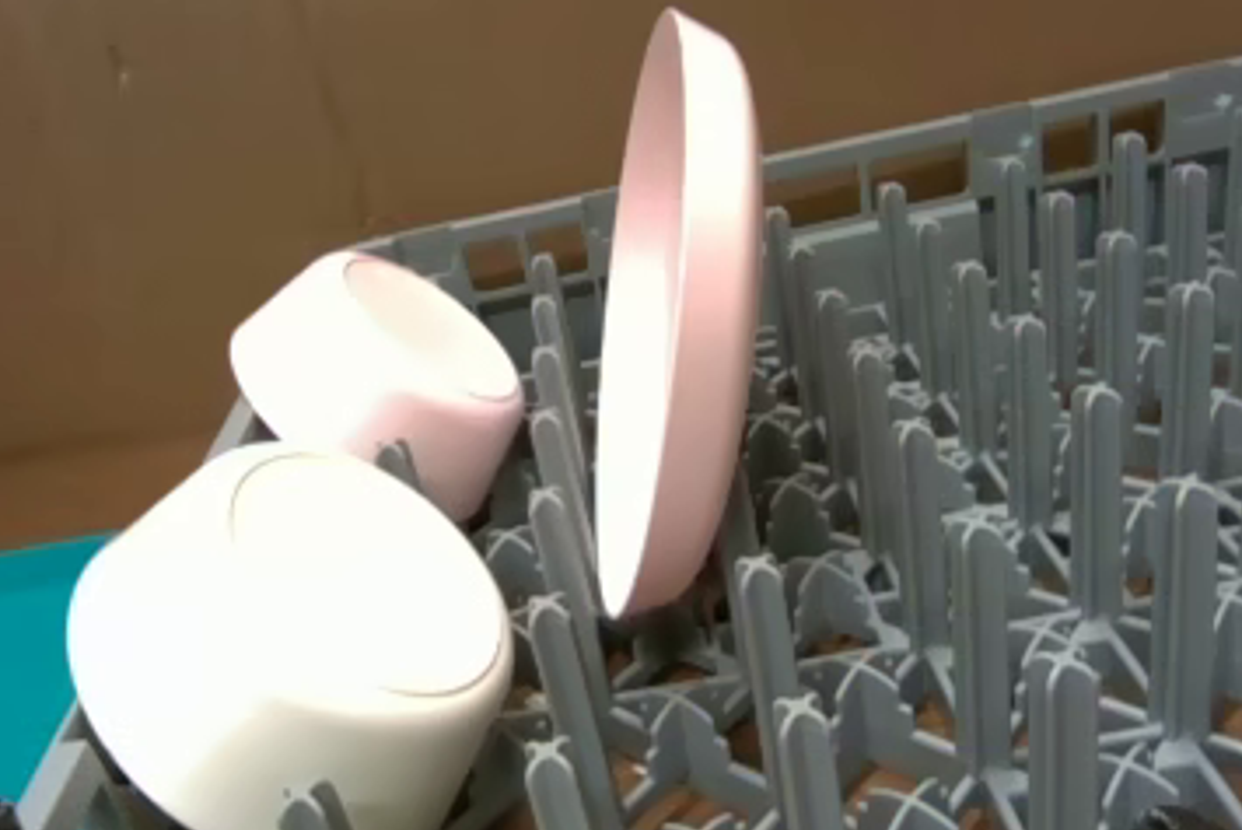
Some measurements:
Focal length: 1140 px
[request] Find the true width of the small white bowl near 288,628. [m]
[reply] 0.106
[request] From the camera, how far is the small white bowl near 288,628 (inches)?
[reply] 10.4
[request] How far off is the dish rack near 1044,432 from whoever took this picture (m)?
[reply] 0.396
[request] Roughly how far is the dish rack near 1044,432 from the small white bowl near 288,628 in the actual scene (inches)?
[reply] 10.6
